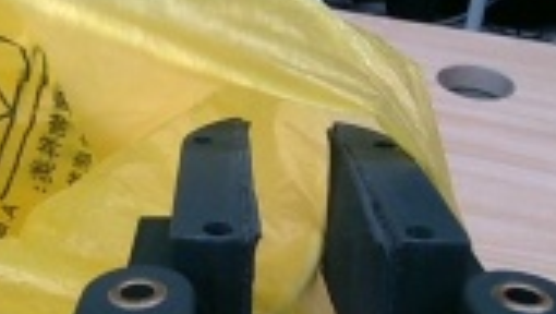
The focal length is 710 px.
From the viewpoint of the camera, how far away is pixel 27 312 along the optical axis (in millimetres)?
115

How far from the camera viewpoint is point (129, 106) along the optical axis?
0.549 feet

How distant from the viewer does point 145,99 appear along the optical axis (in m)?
0.167

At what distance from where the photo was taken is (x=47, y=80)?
0.167 metres

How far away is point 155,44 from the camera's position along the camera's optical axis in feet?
0.545

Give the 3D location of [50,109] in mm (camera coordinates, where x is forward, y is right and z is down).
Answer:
(168, -55, -11)

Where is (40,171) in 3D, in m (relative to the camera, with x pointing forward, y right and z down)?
(0.169, -0.058, 0.004)

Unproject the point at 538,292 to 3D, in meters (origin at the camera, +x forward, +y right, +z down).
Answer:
(0.073, 0.026, 0.014)

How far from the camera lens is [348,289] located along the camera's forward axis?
0.092 meters

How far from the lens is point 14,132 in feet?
0.550

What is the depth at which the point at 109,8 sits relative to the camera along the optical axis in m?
0.166

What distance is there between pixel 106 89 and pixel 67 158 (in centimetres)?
1.9

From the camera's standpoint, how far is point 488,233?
0.345m
